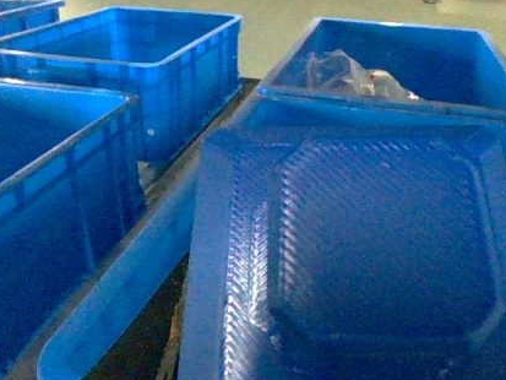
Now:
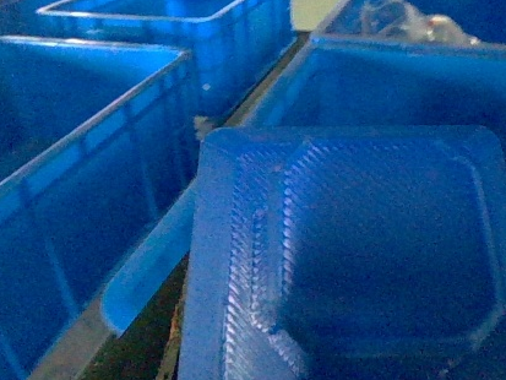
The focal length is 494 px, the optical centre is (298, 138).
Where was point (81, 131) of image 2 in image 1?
[20, 176]
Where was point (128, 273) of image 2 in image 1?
[67, 332]
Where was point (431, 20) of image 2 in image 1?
[372, 74]
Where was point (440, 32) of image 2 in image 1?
[380, 87]
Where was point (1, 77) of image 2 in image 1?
out of view
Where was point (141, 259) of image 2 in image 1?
[82, 315]
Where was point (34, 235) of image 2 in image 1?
out of view
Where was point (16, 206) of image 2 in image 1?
out of view
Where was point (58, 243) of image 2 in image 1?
out of view
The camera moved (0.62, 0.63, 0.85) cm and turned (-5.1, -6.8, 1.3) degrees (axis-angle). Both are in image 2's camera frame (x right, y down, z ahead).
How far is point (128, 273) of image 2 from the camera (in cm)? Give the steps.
Match in image 1: (67, 332)
Lens distortion: small
Corrected for the turn = (67, 332) rotated by (5.1, 6.8, -1.3) degrees = (144, 280)
Shift in x = 144 − 128 = 16 px
Pixels from centre = 144 − 298 = -154 px
Depth = (focal length × move right − pixels from centre × move ahead) ÷ shift = (494 × 0.62 − (-154) × 0.85) ÷ 16 = (306.28 − (-130.9)) ÷ 16 = 437.18 ÷ 16 = 27.3 cm
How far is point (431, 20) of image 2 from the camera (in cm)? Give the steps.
Match in image 1: (372, 74)
Lens distortion: small
Corrected for the turn = (372, 74) rotated by (5.1, 6.8, -1.3) degrees = (433, 24)
Shift in y = 24 − 20 = 4 px, too small to triangulate
Depth by eye ≈ 90.4 cm
